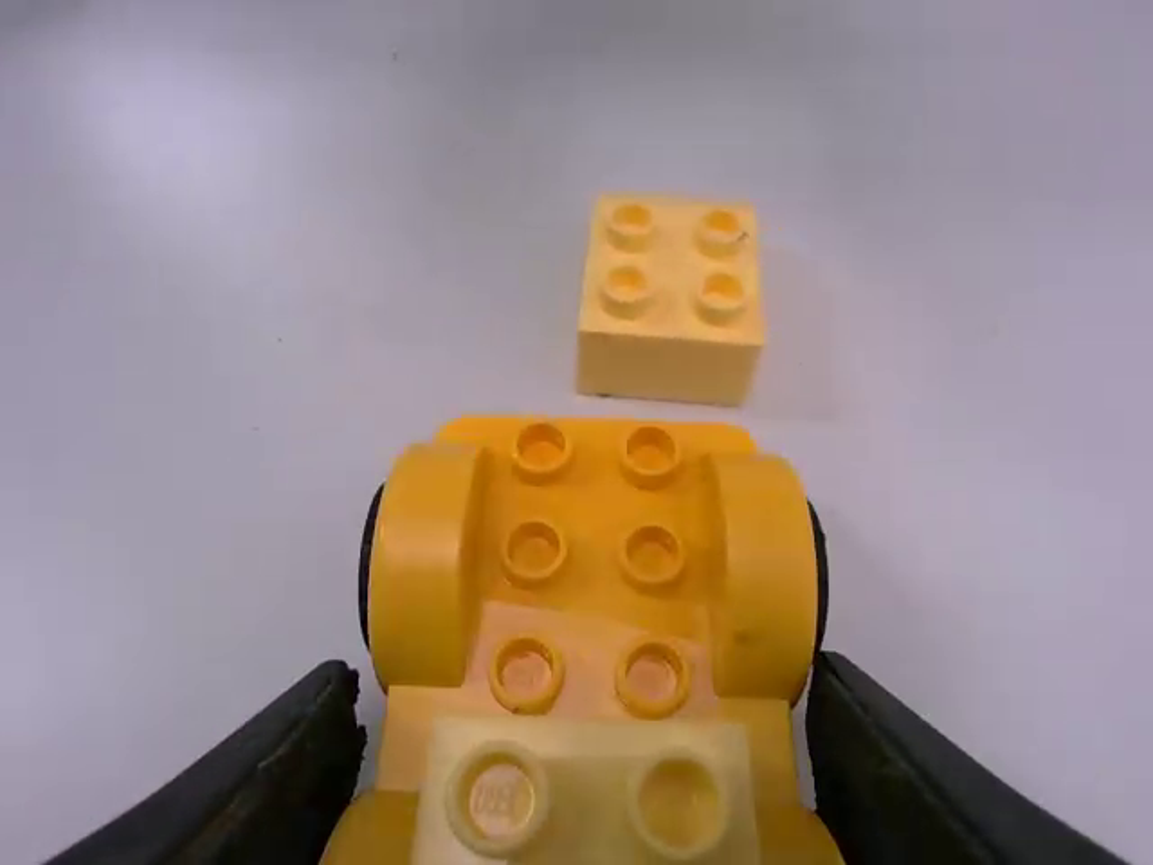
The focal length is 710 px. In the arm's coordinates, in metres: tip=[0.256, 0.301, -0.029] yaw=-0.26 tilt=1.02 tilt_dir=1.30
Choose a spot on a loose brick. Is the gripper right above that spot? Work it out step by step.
Loose brick: at (667, 300)
Where the gripper would land: (583, 700)
Offset right in the image ≈ 0.015 m
Offset up in the image ≈ 0.066 m
Image right, in the arm's axes = (cos(yaw), sin(yaw)) = (cos(-0.26), sin(-0.26)) = (0.966, -0.257)
Image up, in the arm's axes = (-sin(yaw), cos(yaw)) = (0.257, 0.966)
Move = offset right * image right + offset up * image up = 0.015 * (0.966, -0.257) + 0.066 * (0.257, 0.966) = (0.031, 0.060) m
Target = tip + move = (0.256, 0.301) + (0.031, 0.060) = (0.287, 0.361) m
Distance to move = sqrt(0.031^2 + 0.060^2) = 0.068 m
Lined up (within 0.02 m)? 0.068 >= 0.02, so no
